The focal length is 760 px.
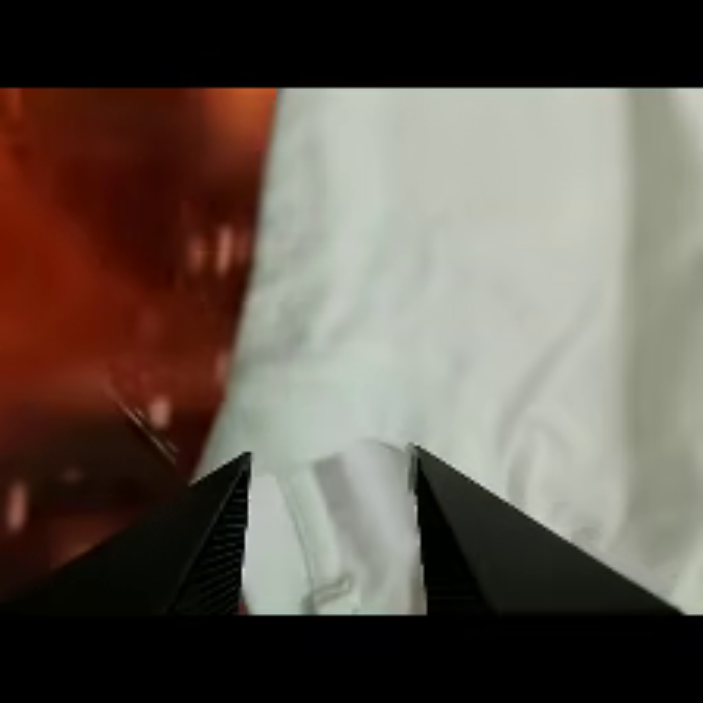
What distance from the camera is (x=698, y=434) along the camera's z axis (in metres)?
0.370

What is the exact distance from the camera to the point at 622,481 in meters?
0.361

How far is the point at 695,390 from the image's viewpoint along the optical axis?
0.358 meters

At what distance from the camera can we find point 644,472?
1.205 ft

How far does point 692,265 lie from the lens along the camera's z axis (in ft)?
1.059

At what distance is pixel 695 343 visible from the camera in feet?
1.128

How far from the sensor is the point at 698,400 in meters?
0.360

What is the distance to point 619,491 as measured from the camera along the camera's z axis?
14.25 inches
